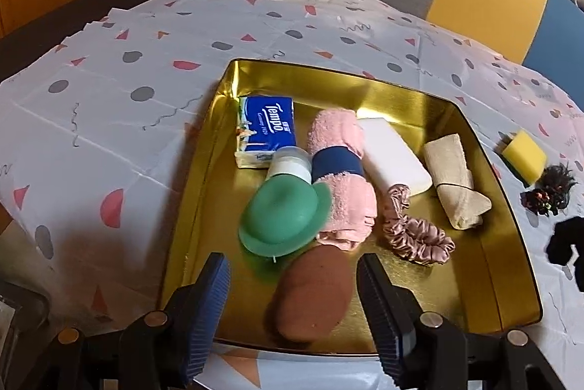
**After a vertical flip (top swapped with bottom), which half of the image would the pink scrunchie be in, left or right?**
Right

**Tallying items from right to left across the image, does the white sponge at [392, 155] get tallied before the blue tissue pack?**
Yes

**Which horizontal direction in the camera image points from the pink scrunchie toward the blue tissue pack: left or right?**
Left

